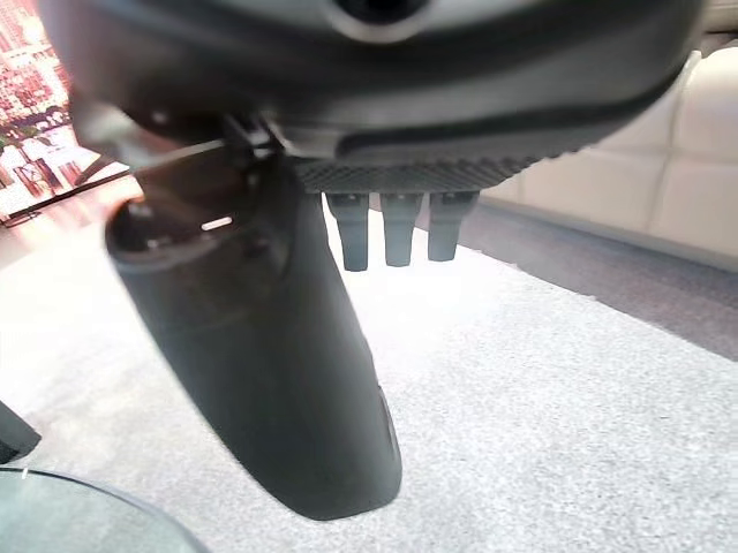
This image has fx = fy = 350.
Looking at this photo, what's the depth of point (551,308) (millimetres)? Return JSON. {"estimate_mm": 595}
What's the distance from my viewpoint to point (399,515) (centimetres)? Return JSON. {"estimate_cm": 40.7}
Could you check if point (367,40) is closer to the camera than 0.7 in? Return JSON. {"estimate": false}
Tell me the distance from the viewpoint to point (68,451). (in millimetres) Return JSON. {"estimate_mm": 683}
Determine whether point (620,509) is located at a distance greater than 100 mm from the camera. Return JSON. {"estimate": true}
